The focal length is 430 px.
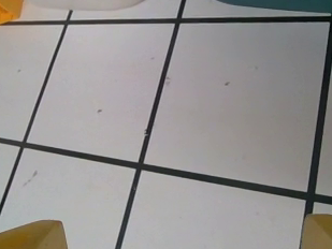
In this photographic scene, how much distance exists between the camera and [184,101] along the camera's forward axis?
0.849 ft

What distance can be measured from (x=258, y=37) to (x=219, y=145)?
2.73 inches

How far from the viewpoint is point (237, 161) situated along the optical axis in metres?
0.23

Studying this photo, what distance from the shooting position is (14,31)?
355 millimetres

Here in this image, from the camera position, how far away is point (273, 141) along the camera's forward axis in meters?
0.23

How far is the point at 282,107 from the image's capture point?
230 millimetres

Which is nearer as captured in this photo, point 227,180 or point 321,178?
point 321,178

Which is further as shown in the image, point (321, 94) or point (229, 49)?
point (229, 49)

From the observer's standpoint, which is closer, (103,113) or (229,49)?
(229,49)

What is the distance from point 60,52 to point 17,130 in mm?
66

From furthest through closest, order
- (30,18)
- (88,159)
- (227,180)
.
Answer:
1. (30,18)
2. (88,159)
3. (227,180)

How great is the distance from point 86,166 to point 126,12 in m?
0.11

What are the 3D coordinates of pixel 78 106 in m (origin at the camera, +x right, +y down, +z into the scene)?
(-0.060, -0.013, 0.295)

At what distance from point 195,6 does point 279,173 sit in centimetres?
12.5

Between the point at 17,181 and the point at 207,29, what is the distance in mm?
166

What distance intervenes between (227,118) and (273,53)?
0.153ft

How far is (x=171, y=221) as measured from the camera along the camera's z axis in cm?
23.8

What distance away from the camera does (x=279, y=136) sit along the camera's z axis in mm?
226

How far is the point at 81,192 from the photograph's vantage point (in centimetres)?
27.1

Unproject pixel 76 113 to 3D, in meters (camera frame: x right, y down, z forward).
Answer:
(-0.061, -0.008, 0.294)

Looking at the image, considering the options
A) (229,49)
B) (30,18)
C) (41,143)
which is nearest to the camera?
(229,49)

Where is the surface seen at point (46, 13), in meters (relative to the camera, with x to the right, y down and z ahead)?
(-0.098, -0.092, 0.344)

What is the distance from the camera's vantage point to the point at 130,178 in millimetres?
259
